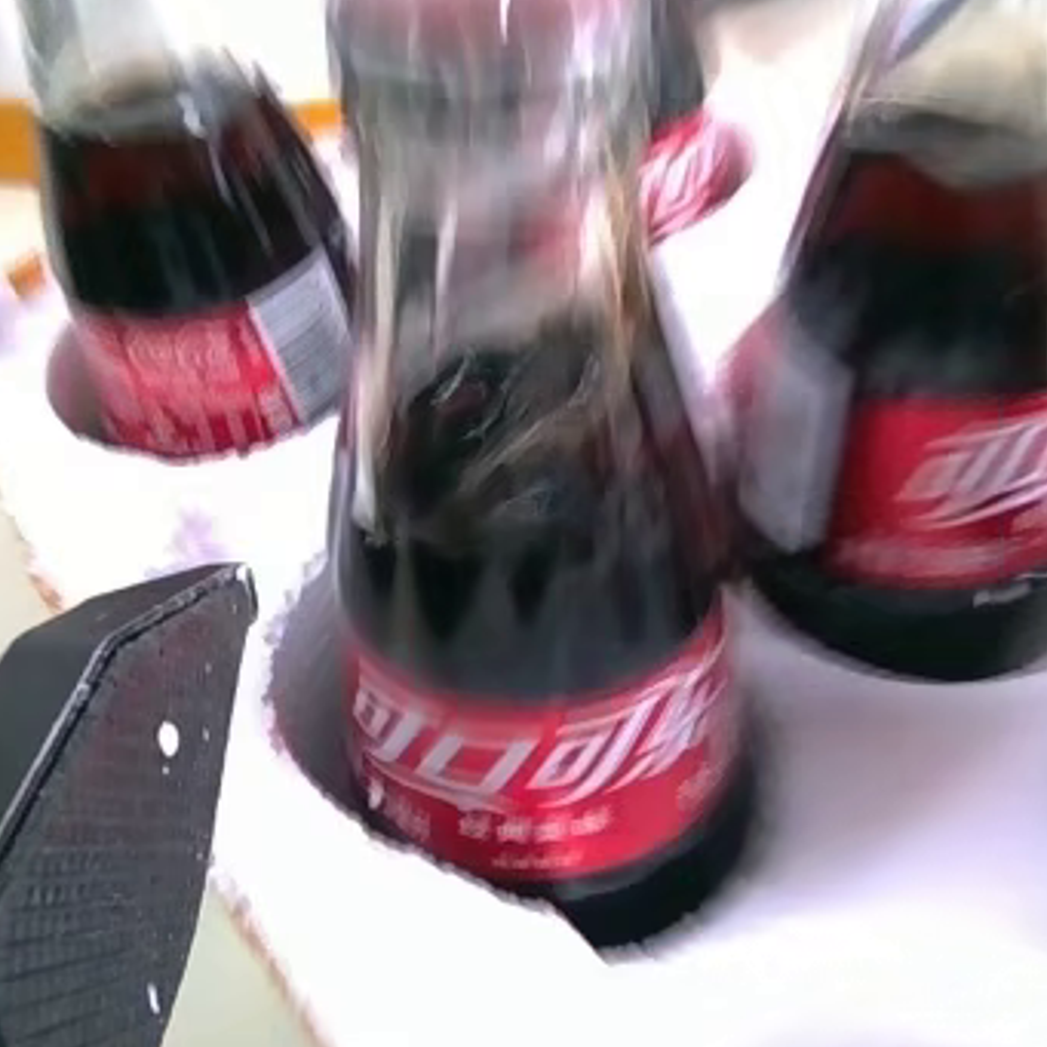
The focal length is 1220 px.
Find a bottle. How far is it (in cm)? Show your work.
Location: (188, 204)
Edge pixels: (40, 146), (260, 76)
Size in pixels = sqrt((260 - 40)^2 + (146 - 76)^2) = 231 px
True size ≈ 4.0 cm
Depth = focal length * true size / size in pixels = 1220 * 4.0 / 231 = 21.1 cm
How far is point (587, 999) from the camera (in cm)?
12.2
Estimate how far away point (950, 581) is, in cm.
16.1
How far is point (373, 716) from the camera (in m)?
0.149
